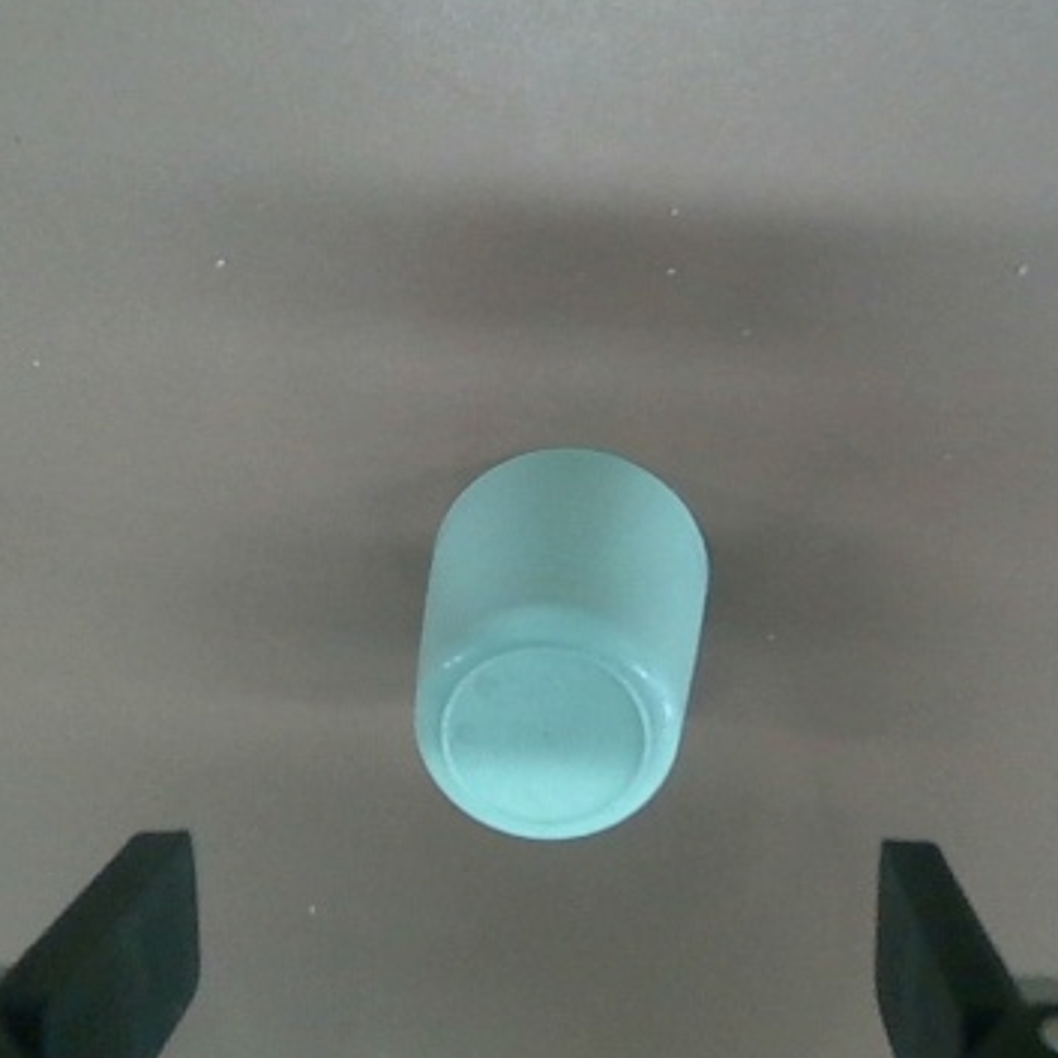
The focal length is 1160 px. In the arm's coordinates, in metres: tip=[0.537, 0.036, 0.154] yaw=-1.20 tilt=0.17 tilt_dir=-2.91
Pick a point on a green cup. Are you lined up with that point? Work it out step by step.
Green cup: at (555, 648)
Where the gripper would land: (577, 628)
Gap right in the picture ≈ -0.004 m
Gap up in the picture ≈ -0.004 m
Picture right, in the arm's axes = (cos(yaw), sin(yaw)) = (cos(-1.20), sin(-1.20)) = (0.362, -0.932)
Picture up, in the arm's axes = (-sin(yaw), cos(yaw)) = (0.932, 0.362)
Move = gap right × picture right + gap up × picture up = -0.004 × (0.362, -0.932) + (-0.004) × (0.932, 0.362) = (-0.005, 0.002) m
Goal = tip + move = (0.537, 0.036) + (-0.005, 0.002) = (0.532, 0.038) m
Distance to move = √((-0.005)² + 0.002²) = 0.005 m
Lined up (within 0.02 m)? 0.005 < 0.02, so yes
